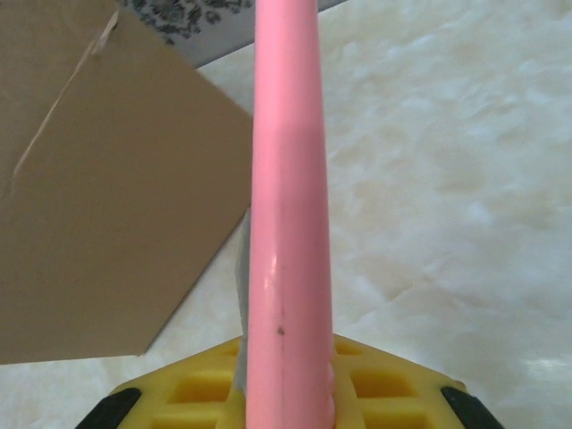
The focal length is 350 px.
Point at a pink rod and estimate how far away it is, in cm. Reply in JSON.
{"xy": [289, 383], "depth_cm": 5.0}
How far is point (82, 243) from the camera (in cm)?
21.4
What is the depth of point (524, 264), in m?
0.202
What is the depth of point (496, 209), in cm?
21.5
